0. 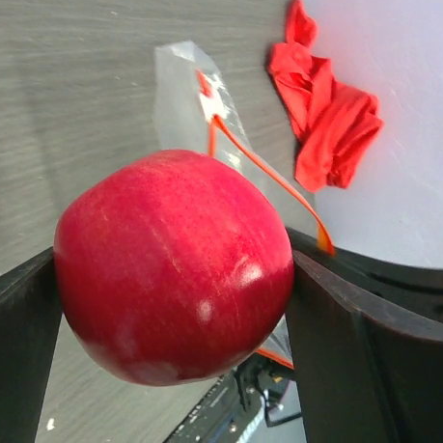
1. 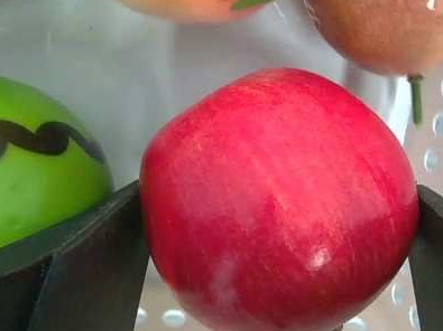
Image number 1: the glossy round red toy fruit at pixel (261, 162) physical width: 7.1 centimeters
